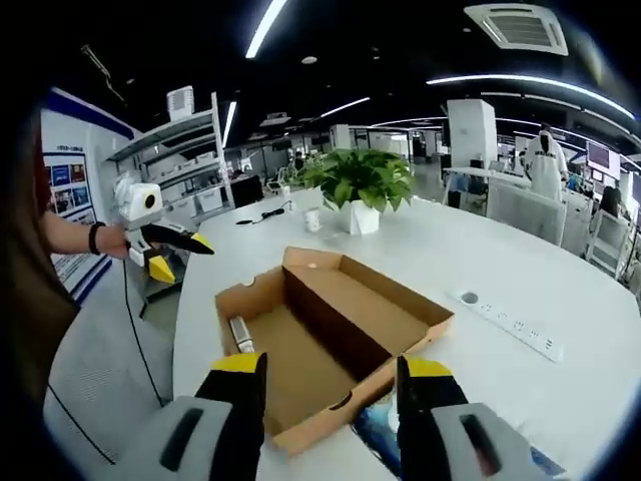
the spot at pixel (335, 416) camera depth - 17.1 centimetres
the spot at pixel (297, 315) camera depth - 40.3 centimetres
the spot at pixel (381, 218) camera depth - 85.4 centimetres
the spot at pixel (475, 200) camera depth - 346.9 centimetres
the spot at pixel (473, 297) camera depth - 37.2 centimetres
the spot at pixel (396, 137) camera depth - 547.9 centimetres
